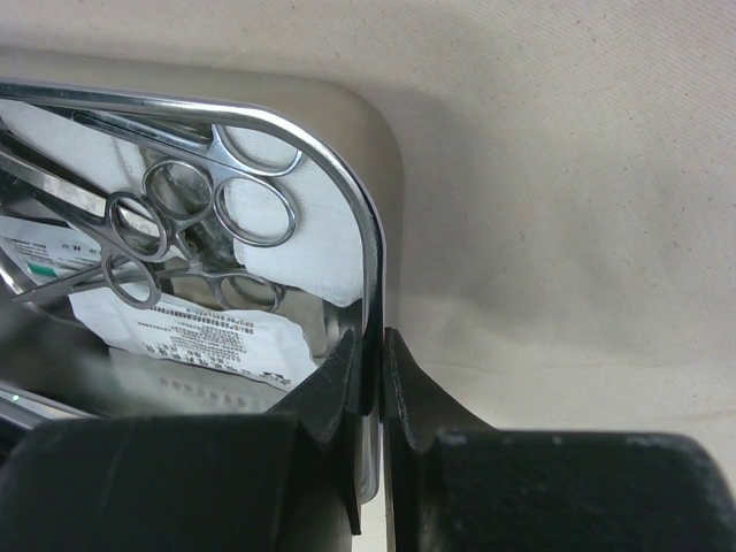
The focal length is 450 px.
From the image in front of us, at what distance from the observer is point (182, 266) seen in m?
0.171

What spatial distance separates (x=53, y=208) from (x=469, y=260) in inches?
6.19

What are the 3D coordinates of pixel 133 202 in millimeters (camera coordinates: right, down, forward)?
(-85, -28, 157)

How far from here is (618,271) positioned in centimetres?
13.0

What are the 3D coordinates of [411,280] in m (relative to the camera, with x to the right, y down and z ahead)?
(0.012, -0.001, 0.156)

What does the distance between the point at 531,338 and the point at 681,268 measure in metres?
0.050

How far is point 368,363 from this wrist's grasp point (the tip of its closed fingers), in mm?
23

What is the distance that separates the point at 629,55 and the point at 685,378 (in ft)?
0.342

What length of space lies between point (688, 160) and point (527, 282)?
0.174ft

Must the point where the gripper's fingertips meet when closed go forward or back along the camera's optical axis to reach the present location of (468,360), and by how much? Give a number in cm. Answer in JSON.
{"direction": "forward", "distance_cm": 2.2}

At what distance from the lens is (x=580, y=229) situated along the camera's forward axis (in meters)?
0.126

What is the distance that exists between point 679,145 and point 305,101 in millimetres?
90

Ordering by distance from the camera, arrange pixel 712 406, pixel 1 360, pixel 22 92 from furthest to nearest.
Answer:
pixel 1 360, pixel 712 406, pixel 22 92

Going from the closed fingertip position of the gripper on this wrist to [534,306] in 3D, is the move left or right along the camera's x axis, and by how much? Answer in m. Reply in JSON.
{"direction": "right", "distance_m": 0.052}

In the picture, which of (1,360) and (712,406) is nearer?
(712,406)

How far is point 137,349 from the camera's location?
8.45 inches

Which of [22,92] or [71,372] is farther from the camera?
[71,372]

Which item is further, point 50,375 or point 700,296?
point 50,375

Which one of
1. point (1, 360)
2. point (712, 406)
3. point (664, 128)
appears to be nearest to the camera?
point (664, 128)

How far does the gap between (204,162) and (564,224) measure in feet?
0.354

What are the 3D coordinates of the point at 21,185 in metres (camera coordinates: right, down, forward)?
(-0.135, -0.037, 0.170)

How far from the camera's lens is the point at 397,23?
0.354 feet

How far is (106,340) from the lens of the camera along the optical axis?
21.7cm

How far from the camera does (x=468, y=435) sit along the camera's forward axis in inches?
1.33

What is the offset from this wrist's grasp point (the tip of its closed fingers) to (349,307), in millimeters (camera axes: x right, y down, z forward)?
(-8, -9, 8)

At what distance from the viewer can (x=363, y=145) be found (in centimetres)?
11.6

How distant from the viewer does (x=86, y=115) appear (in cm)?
14.2
